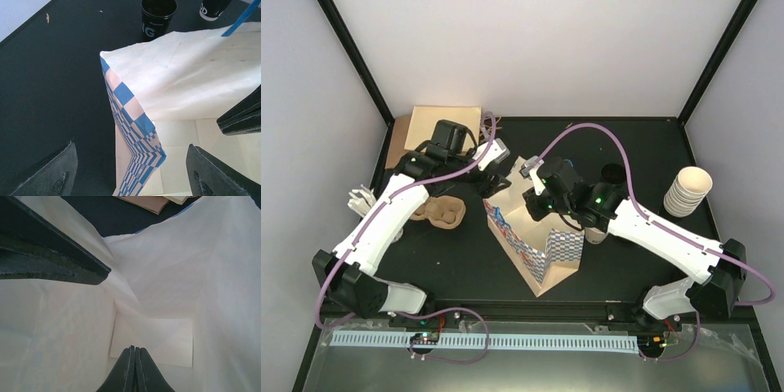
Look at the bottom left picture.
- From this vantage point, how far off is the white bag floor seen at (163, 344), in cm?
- 32.6 cm.
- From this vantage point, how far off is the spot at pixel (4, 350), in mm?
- 118 mm.
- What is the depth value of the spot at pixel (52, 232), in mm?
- 63 mm.
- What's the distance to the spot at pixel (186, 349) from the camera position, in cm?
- 31.7 cm.
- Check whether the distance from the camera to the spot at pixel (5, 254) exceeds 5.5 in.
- No.
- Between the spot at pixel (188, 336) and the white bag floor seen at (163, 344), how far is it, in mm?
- 48 mm.
